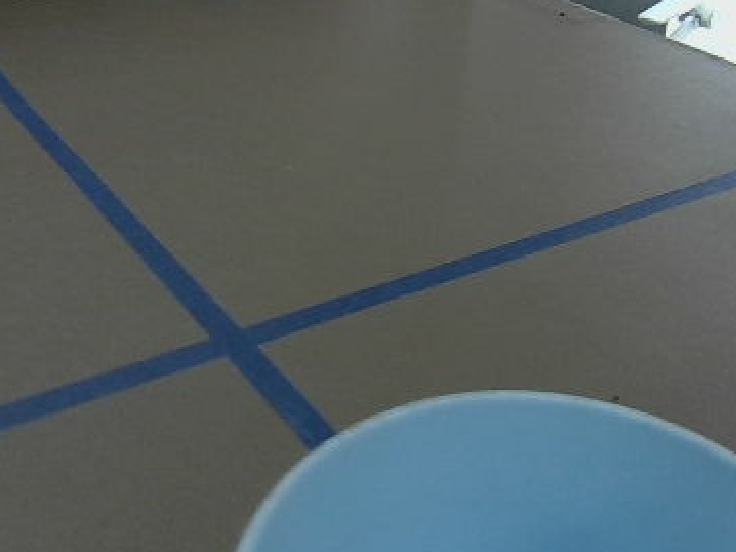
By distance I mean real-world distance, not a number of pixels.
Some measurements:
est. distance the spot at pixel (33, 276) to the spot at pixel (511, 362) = 16.4 cm
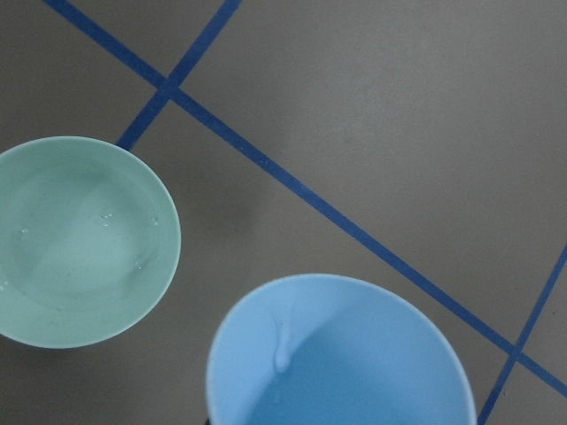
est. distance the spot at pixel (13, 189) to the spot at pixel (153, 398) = 16.6 cm
